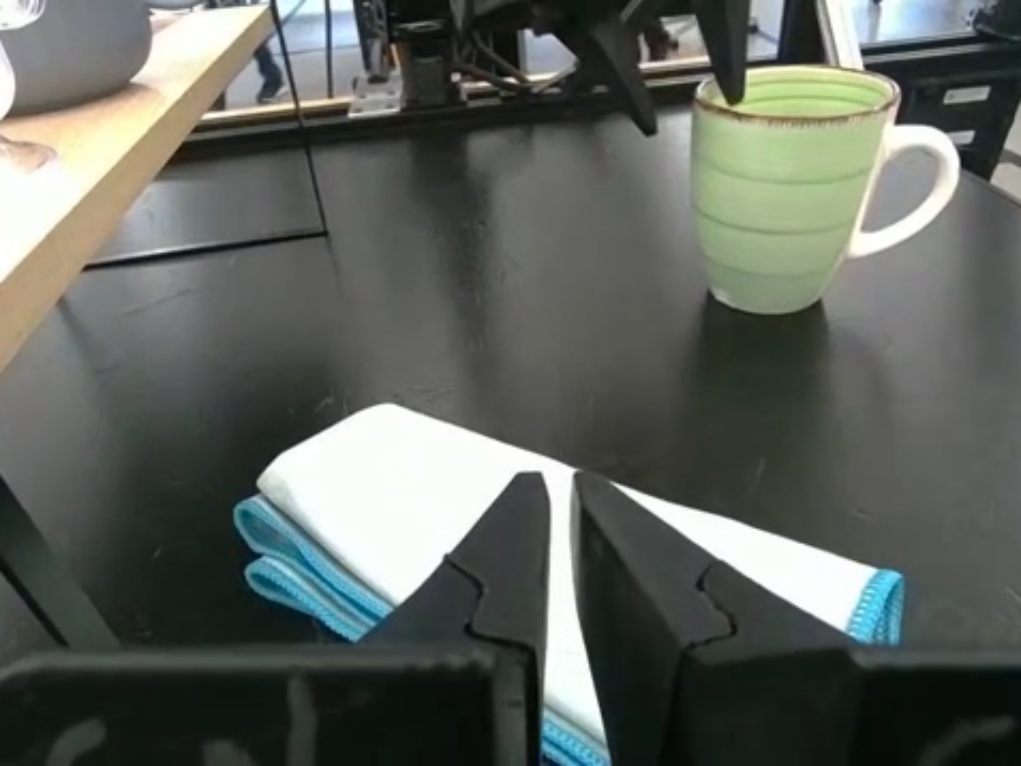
Question: In the photo, is the handle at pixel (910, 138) further right or further left than the light blue cloth at pixel (298, 576)?
a. left
b. right
Answer: b

Question: As the camera sees it, how much left or right, up or down, and forward or back does the handle at pixel (910, 138) need to travel to get to the green mug at pixel (793, 148)?
a. right: 6cm / down: 1cm / back: 2cm
b. left: 6cm / down: 1cm / back: 2cm
Answer: b

Question: Is the width of the green mug smaller than 7cm?
a. No
b. Yes
Answer: a

Question: To bring the light blue cloth at pixel (298, 576) over to the green mug, does the robot need to move it down or up in the image?
a. down
b. up
Answer: b

